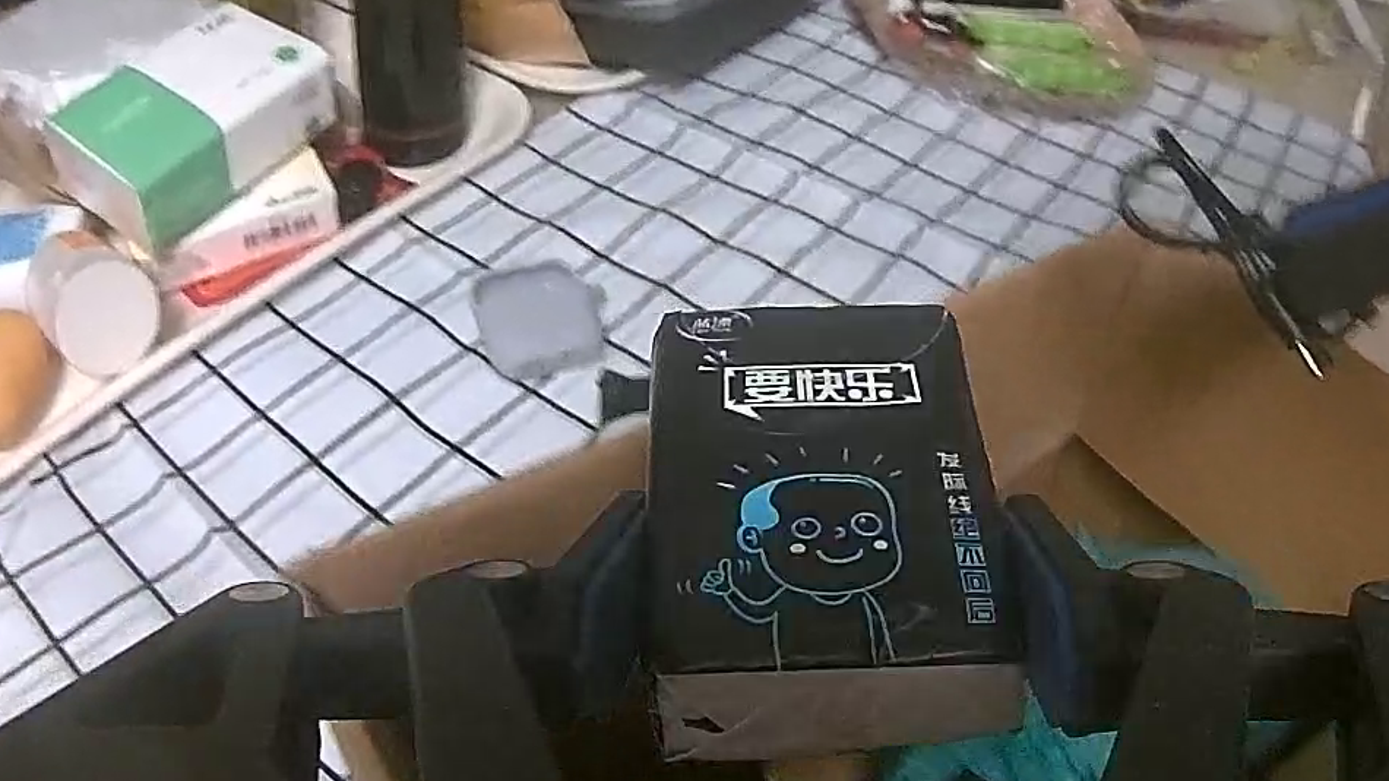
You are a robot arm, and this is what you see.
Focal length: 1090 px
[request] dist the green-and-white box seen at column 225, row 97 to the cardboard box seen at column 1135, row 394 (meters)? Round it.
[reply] Somewhere around 0.43 meters.
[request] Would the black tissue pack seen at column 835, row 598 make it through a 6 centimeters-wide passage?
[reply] Yes.
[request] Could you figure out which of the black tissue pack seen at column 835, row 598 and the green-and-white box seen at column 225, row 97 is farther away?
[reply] The green-and-white box is farther.
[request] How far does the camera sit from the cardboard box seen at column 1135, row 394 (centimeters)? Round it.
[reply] Somewhere near 34 centimeters.
